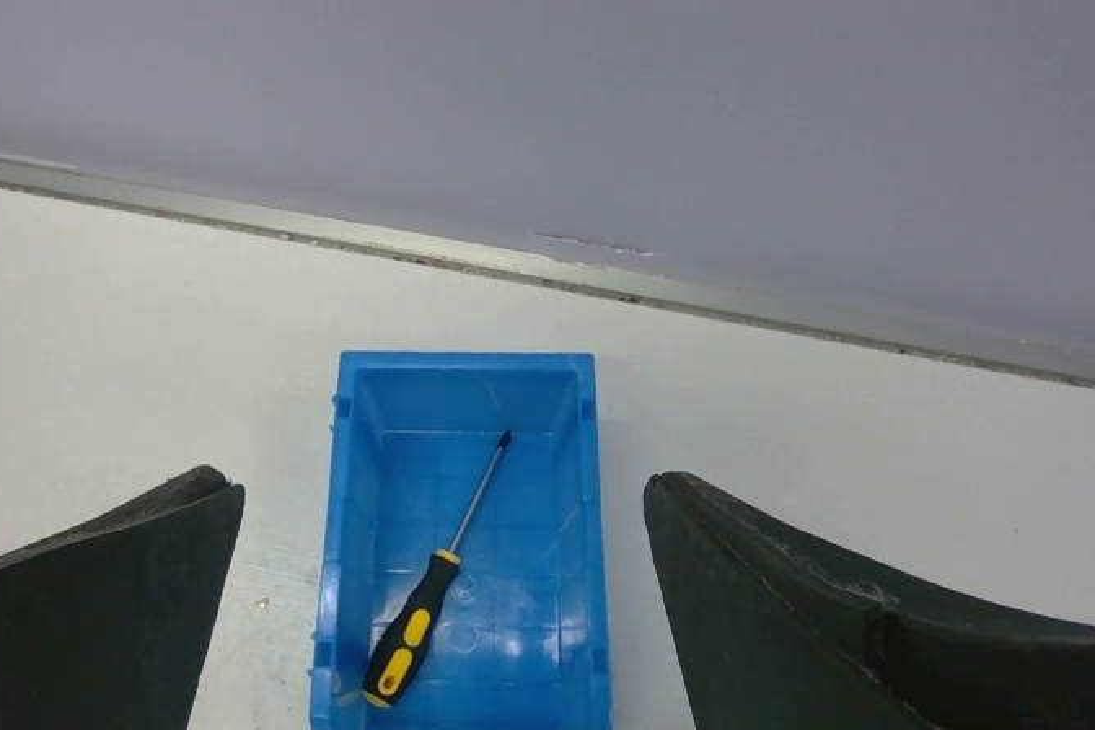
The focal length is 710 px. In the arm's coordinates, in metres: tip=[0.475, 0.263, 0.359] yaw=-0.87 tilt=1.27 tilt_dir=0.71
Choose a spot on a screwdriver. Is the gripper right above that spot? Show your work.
Screwdriver: pixel (403, 647)
Spot straight below the gripper: (460, 617)
Error right in the image ≈ -0.035 m
Error up in the image ≈ -0.020 m
Image right, in the arm's axes = (cos(yaw), sin(yaw)) = (cos(-0.87), sin(-0.87)) = (0.645, -0.764)
Image up, in the arm's axes = (-sin(yaw), cos(yaw)) = (0.764, 0.645)
Move = error right * image right + error up * image up = -0.035 * (0.645, -0.764) + (-0.020) * (0.764, 0.645) = (-0.038, 0.014) m
New position = tip + move = (0.475, 0.263) + (-0.038, 0.014) = (0.437, 0.277) m
Distance to move = sqrt((-0.038)^2 + 0.014^2) = 0.040 m
Lined up (within 0.02 m)? 0.040 >= 0.02, so no
